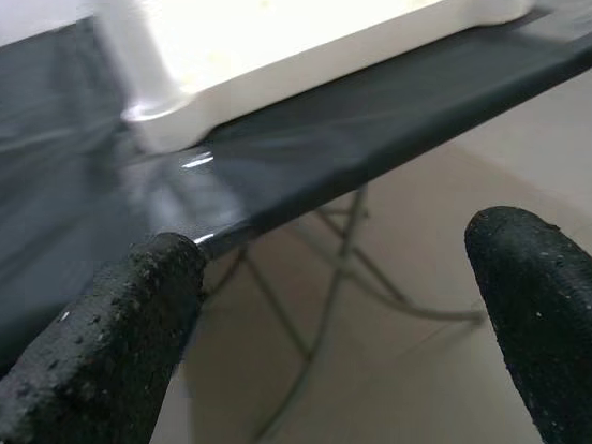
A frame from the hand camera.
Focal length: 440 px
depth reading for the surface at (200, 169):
32.7 centimetres.
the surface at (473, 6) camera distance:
38.4 centimetres.
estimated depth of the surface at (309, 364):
87.4 centimetres.
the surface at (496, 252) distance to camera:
8.8 centimetres.
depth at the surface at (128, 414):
6.8 centimetres.
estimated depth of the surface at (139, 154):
36.8 centimetres.
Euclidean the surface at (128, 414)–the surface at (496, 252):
7.3 centimetres.
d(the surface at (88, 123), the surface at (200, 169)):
20.2 centimetres.
